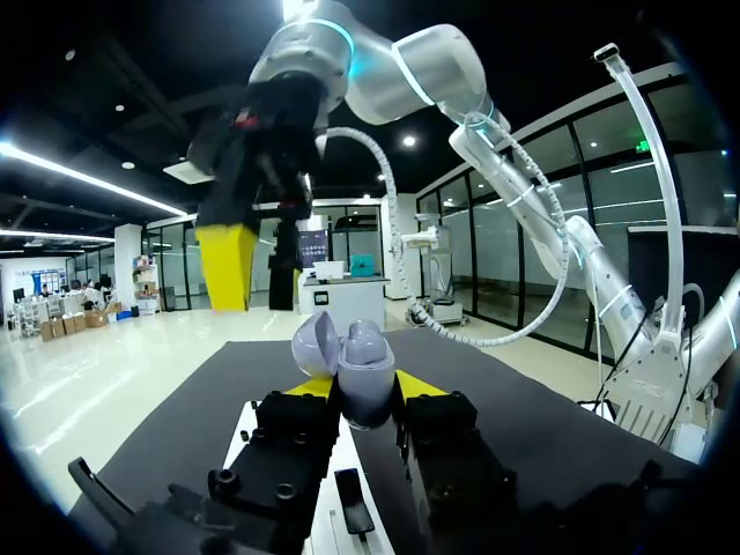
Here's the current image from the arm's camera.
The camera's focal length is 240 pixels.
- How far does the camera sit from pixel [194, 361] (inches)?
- Its depth is about 75.1in.
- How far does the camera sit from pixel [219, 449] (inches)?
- Its depth is about 8.3in.
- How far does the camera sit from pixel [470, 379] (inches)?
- Its depth is about 15.8in.
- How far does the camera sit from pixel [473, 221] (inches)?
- Its depth is about 136.6in.
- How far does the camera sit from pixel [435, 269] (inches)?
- Its depth is about 143.1in.
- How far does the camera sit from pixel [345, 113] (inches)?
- Its depth is about 91.3in.
